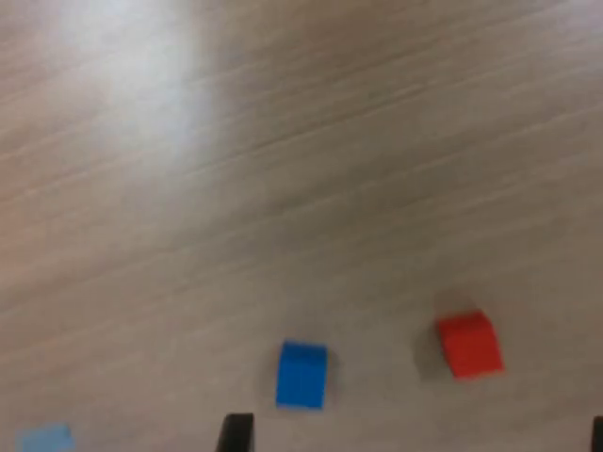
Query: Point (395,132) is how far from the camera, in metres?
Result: 0.313 m
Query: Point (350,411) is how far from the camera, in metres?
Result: 0.335 m
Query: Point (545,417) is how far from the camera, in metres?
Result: 0.331 m
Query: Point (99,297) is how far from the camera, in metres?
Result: 0.330 m
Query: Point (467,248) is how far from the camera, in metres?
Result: 0.320 m
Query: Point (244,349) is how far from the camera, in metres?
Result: 0.332 m
